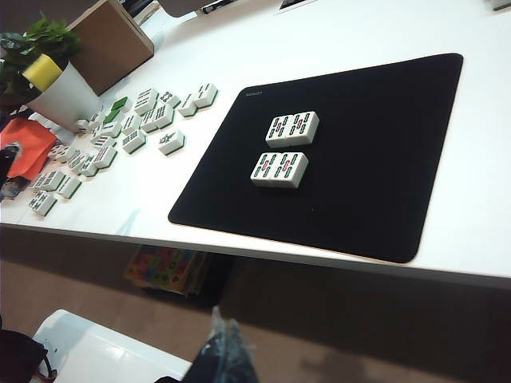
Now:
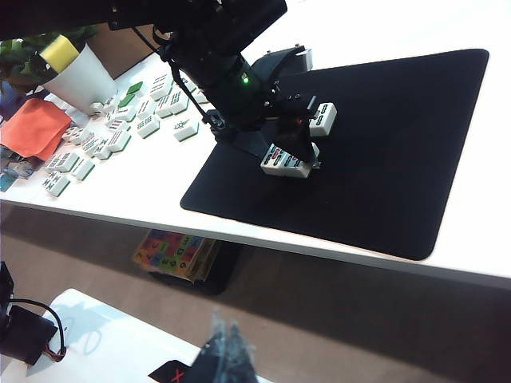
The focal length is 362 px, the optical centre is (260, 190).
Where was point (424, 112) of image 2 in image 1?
[403, 117]
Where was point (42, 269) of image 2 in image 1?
[32, 290]
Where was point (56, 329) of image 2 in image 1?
[46, 351]
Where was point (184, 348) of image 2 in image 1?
[177, 364]
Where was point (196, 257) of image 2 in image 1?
[188, 270]
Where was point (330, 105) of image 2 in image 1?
[312, 114]
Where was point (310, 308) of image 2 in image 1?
[305, 316]
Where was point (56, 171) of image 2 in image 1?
[42, 190]
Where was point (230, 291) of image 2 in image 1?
[223, 303]
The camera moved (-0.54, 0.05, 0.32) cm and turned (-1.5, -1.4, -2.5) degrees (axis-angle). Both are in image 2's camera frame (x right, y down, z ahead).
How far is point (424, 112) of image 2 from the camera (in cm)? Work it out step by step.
Same point in image 1: (403, 117)
Lens distortion: small
With the camera's turn undone = (403, 117) rotated by (1.5, 1.4, 2.5) degrees = (417, 113)
Shift in x = 417 − 424 = -7 px, too small to triangulate
Depth by eye ≈ 42.2 cm
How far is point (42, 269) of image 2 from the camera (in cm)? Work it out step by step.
Same point in image 1: (32, 290)
Lens distortion: small
With the camera's turn undone = (32, 290) rotated by (1.5, 1.4, 2.5) degrees = (42, 269)
Shift in x = 42 − 42 = 0 px, too small to triangulate
Depth by eye ≈ 227.6 cm
